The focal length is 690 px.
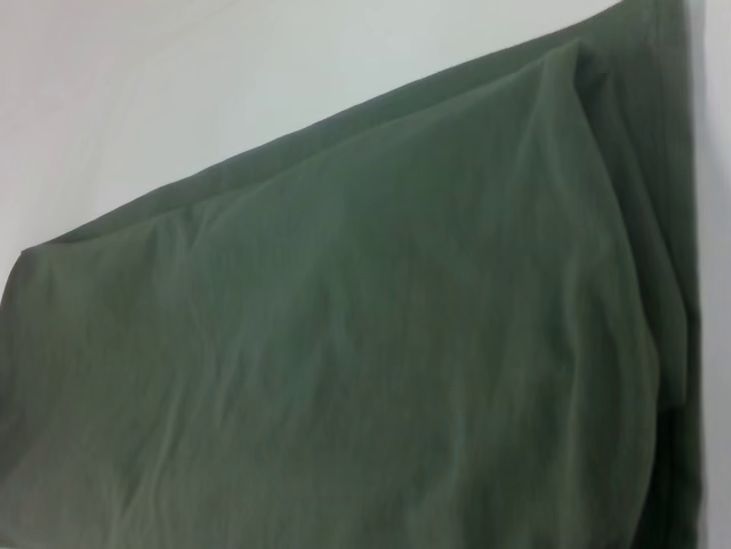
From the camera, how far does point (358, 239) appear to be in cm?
33.9

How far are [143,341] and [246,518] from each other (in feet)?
0.502

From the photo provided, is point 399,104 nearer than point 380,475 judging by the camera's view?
No

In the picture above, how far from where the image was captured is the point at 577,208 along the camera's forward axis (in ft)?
0.877

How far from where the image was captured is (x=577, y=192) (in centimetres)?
26.9

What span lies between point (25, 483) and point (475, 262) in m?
0.371

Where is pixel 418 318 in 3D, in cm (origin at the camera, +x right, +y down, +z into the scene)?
(2.0, 1.8, 30.1)

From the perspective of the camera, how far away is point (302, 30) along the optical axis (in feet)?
1.382

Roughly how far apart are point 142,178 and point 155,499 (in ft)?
0.751

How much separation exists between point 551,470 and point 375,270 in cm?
12.4

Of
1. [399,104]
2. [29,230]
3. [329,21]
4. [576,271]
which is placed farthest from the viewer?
[29,230]

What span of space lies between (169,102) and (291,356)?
0.253m

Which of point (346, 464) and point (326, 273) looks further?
point (326, 273)

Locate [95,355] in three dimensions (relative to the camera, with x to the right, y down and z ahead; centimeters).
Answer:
(-18.7, 5.3, 47.0)

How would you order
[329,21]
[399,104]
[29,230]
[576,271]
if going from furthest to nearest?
[29,230]
[329,21]
[399,104]
[576,271]

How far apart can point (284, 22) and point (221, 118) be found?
0.073m

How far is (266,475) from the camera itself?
33.4cm

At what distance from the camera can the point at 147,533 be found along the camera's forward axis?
380 mm

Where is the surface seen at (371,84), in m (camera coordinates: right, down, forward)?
(0.000, -0.101, 0.366)

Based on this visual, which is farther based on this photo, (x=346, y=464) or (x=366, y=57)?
(x=366, y=57)

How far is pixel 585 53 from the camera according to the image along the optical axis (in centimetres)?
28.3

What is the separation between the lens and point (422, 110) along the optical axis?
0.334 m

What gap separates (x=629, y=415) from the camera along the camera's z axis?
0.236 meters
